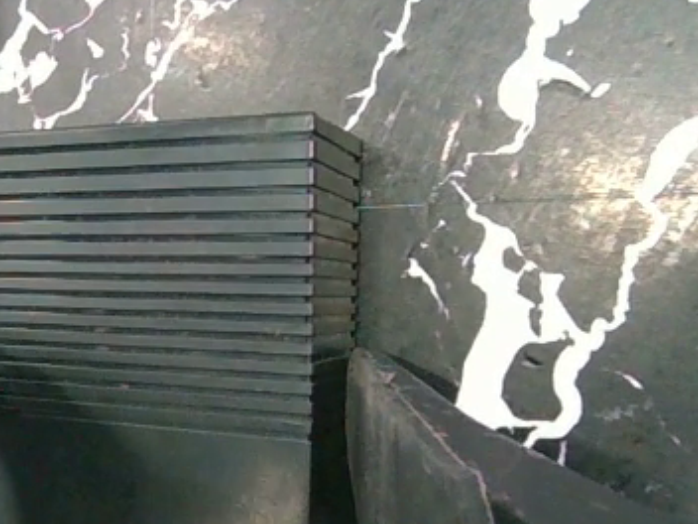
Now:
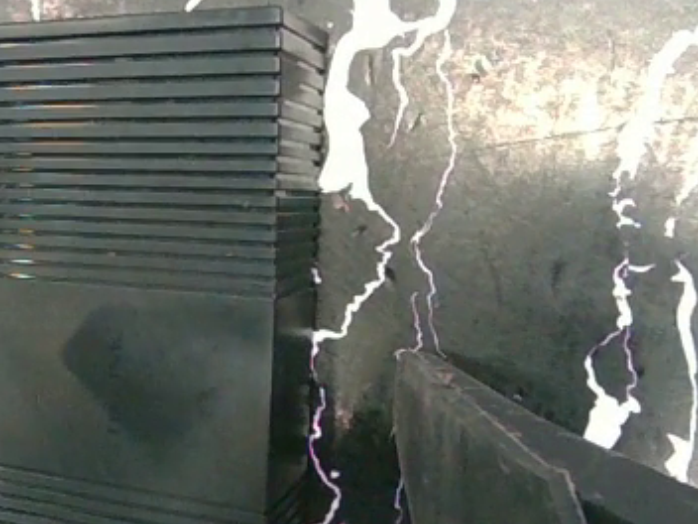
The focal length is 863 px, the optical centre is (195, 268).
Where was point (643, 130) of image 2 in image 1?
out of view
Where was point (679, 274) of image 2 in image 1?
out of view
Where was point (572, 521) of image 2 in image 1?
on the gripper
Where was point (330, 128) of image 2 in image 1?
hidden
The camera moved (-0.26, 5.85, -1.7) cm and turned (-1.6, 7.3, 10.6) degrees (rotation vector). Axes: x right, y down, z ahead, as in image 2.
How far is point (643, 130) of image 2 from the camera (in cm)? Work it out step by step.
Same point in image 1: out of view, so can't triangulate
Depth by eye ≈ 14.9 cm
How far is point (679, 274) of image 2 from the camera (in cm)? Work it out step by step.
Same point in image 1: out of view, so can't triangulate
Depth by eye ≈ 14.9 cm
